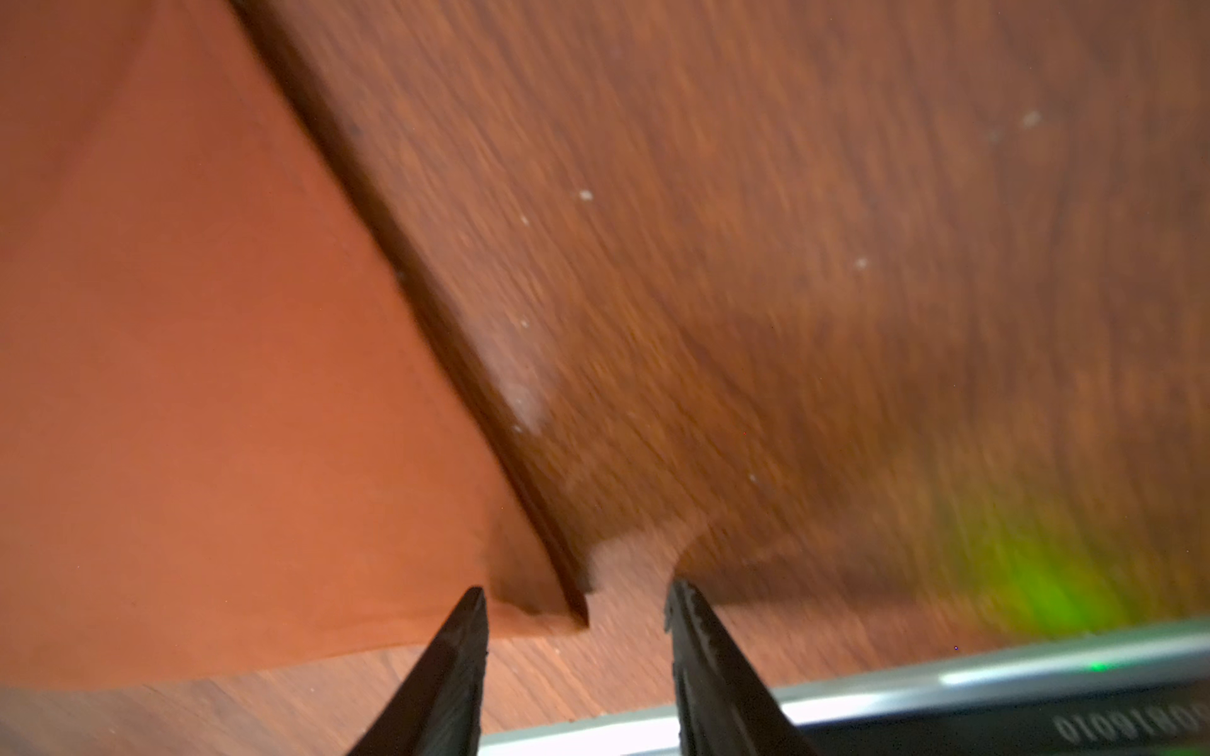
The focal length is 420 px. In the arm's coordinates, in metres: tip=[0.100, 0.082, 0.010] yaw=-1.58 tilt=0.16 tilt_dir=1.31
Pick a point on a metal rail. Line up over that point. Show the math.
Metal rail: at (981, 675)
Going straight down, the gripper lands at: (597, 591)
Offset right in the image ≈ 0.085 m
Offset up in the image ≈ -0.008 m
Image right, in the arm's axes = (cos(yaw), sin(yaw)) = (cos(-1.58), sin(-1.58)) = (-0.009, -1.000)
Image up, in the arm's axes = (-sin(yaw), cos(yaw)) = (1.000, -0.009)
Move = offset right · image right + offset up · image up = 0.085 · (-0.009, -1.000) + (-0.008) · (1.000, -0.009) = (-0.009, -0.085) m
Goal = tip + move = (0.100, 0.082) + (-0.009, -0.085) = (0.091, -0.003) m
Length of the move = √((-0.009)² + (-0.085)²) = 0.085 m
Already lined up (within 0.02 m)? 0.085 ≥ 0.02, so no
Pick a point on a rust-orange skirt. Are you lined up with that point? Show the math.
Rust-orange skirt: at (228, 392)
Going straight down, the gripper lands at: (597, 591)
Offset right in the image ≈ -0.083 m
Offset up in the image ≈ 0.043 m
Image right, in the arm's axes = (cos(yaw), sin(yaw)) = (cos(-1.58), sin(-1.58)) = (-0.009, -1.000)
Image up, in the arm's axes = (-sin(yaw), cos(yaw)) = (1.000, -0.009)
Move = offset right · image right + offset up · image up = -0.083 · (-0.009, -1.000) + 0.043 · (1.000, -0.009) = (0.044, 0.083) m
Goal = tip + move = (0.100, 0.082) + (0.044, 0.083) = (0.144, 0.165) m
Length of the move = √(0.044² + 0.083²) = 0.094 m
Lined up (within 0.02 m)? 0.094 ≥ 0.02, so no
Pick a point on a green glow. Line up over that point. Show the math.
Green glow: at (1041, 590)
Going straight down, the gripper lands at: (597, 591)
Offset right in the image ≈ 0.086 m
Offset up in the image ≈ 0.018 m
Image right, in the arm's axes = (cos(yaw), sin(yaw)) = (cos(-1.58), sin(-1.58)) = (-0.009, -1.000)
Image up, in the arm's axes = (-sin(yaw), cos(yaw)) = (1.000, -0.009)
Move = offset right · image right + offset up · image up = 0.086 · (-0.009, -1.000) + 0.018 · (1.000, -0.009) = (0.017, -0.086) m
Goal = tip + move = (0.100, 0.082) + (0.017, -0.086) = (0.117, -0.004) m
Length of the move = √(0.017² + (-0.086)²) = 0.088 m
Already lined up (within 0.02 m)? 0.088 ≥ 0.02, so no
